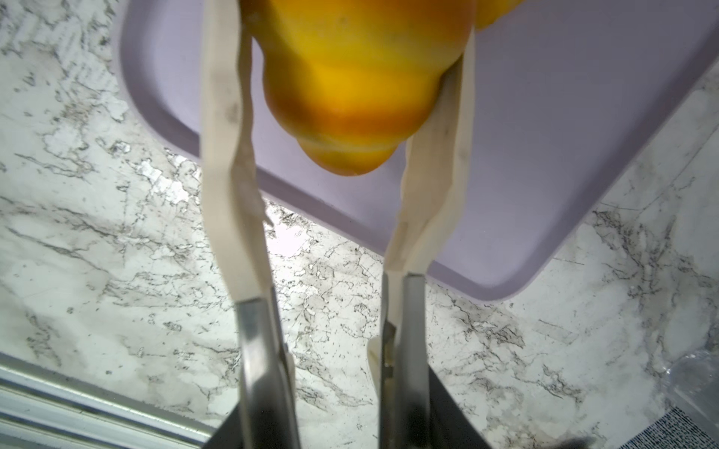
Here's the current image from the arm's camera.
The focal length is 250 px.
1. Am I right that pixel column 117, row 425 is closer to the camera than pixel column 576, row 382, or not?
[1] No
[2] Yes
2
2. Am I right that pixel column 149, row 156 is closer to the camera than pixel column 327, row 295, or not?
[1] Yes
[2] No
1
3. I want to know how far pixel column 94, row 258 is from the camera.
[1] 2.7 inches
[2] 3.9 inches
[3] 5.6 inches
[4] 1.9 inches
3
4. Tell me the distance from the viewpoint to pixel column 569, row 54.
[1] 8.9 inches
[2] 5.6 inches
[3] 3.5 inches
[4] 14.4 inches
2
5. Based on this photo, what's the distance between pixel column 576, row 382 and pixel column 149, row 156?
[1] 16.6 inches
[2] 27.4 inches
1
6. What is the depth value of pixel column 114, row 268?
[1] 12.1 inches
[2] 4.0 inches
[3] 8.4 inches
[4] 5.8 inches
4
